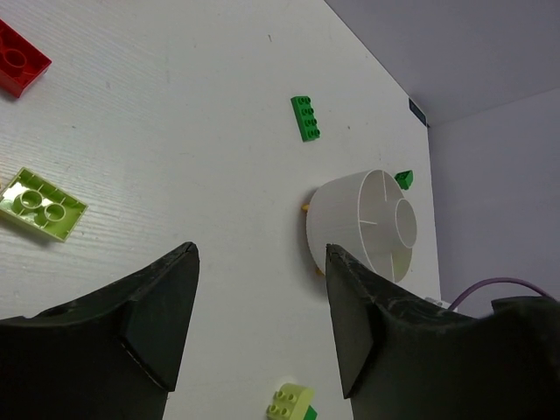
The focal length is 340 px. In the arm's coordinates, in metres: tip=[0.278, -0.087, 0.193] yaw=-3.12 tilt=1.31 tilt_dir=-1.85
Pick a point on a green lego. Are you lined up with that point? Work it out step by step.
Green lego: at (31, 201)
Spot straight below the gripper: (97, 278)
Gap right in the image: about -0.056 m
Gap up in the image: about 0.046 m
Image right, in the arm's axes = (cos(yaw), sin(yaw)) = (cos(-3.12), sin(-3.12)) = (-1.000, -0.022)
Image up, in the arm's axes = (-sin(yaw), cos(yaw)) = (0.022, -1.000)
Move = gap right * image right + gap up * image up = -0.056 * (-1.000, -0.022) + 0.046 * (0.022, -1.000) = (0.057, -0.045) m
New position = tip + move = (0.278, -0.087) + (0.057, -0.045) = (0.335, -0.132) m
Length of the move = sqrt(0.057^2 + (-0.045)^2) = 0.073 m
Lined up (within 0.02 m)? 0.073 >= 0.02, so no
